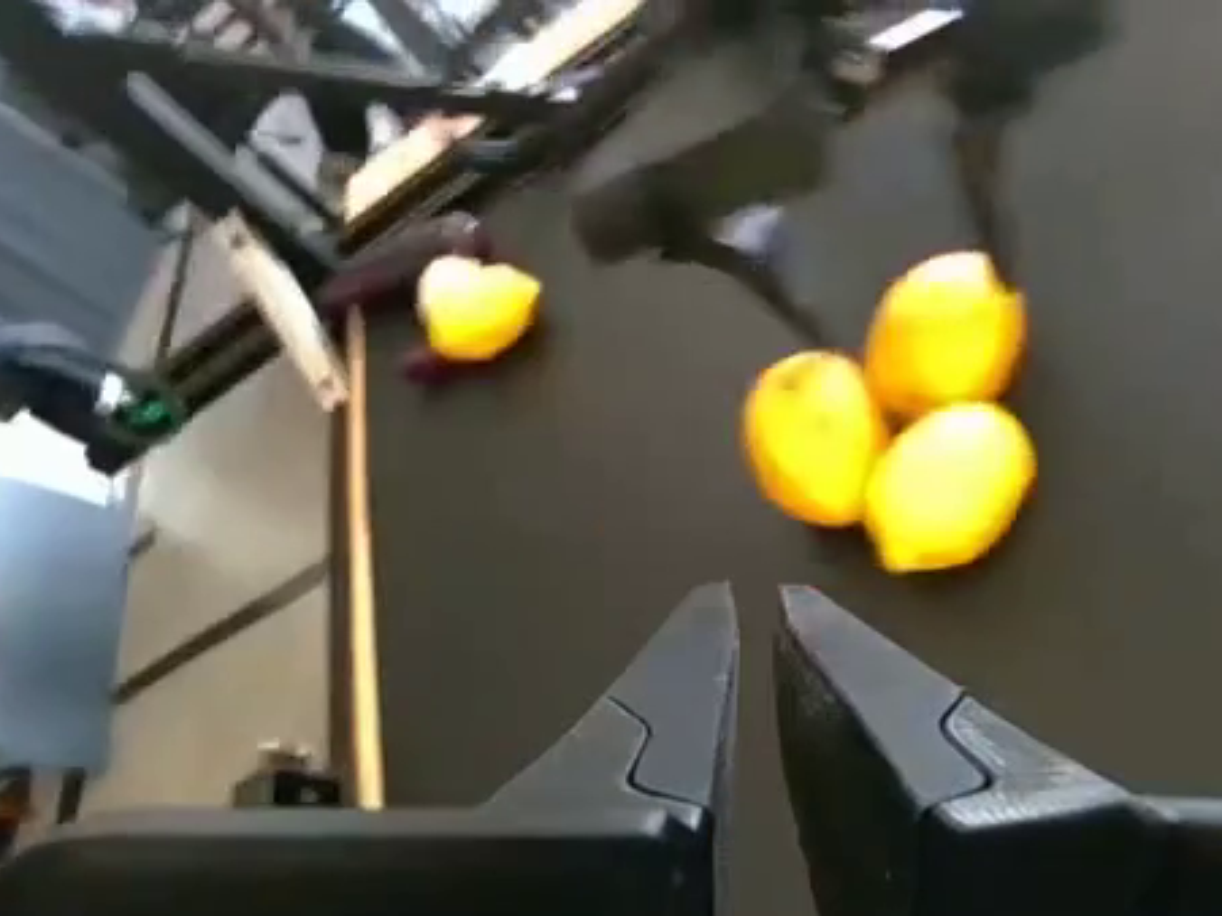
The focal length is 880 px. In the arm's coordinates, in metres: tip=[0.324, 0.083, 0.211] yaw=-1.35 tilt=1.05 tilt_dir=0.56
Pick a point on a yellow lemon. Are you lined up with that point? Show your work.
Yellow lemon: at (952, 475)
Going straight down, the gripper lands at: (1094, 898)
Gap right in the image ~ -0.009 m
Gap up in the image ~ 0.134 m
Image right, in the arm's axes = (cos(yaw), sin(yaw)) = (cos(-1.35), sin(-1.35)) = (0.219, -0.976)
Image up, in the arm's axes = (-sin(yaw), cos(yaw)) = (0.976, 0.219)
Move = gap right * image right + gap up * image up = -0.009 * (0.219, -0.976) + 0.134 * (0.976, 0.219) = (0.129, 0.038) m
Target = tip + move = (0.324, 0.083) + (0.129, 0.038) = (0.453, 0.121) m
Length of the move = sqrt(0.129**2 + 0.038**2) = 0.134 m
Lined up (within 0.02 m)? 0.134 >= 0.02, so no
